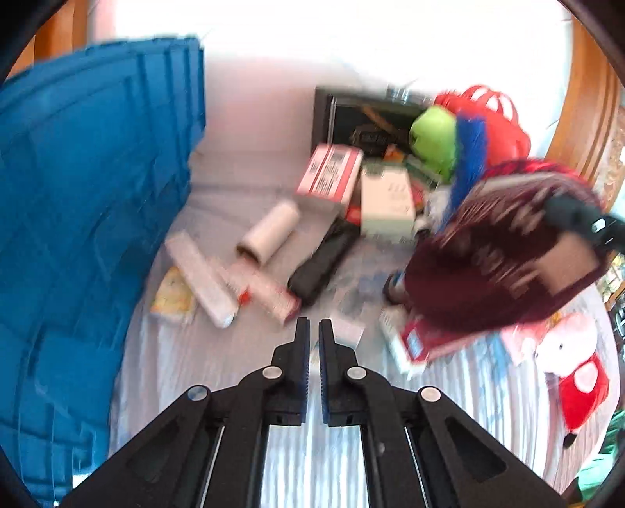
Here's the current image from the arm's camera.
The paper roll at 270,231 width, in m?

0.045m

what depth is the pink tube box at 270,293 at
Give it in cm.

28.1cm

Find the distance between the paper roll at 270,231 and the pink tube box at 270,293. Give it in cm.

8.8cm

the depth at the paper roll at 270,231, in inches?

12.5in

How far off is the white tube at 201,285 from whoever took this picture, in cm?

26.7cm

